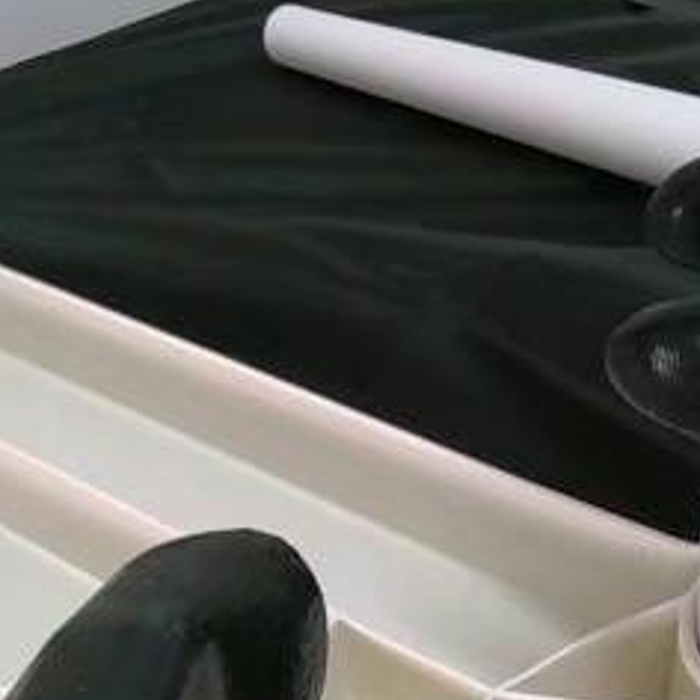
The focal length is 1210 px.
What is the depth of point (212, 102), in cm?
48.0
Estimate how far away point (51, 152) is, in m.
0.449
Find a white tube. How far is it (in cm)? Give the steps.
Position in the image: (609, 123)
Opposite edges: (504, 138), (523, 57)
Size in the image = sqrt((523 - 504)**2 + (138 - 57)**2) = 83 px
Actual size ~ 2.9 cm
Depth = focal length * actual size / size in the image = 1210 * 2.9 / 83 = 42.3 cm
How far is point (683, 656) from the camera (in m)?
0.210
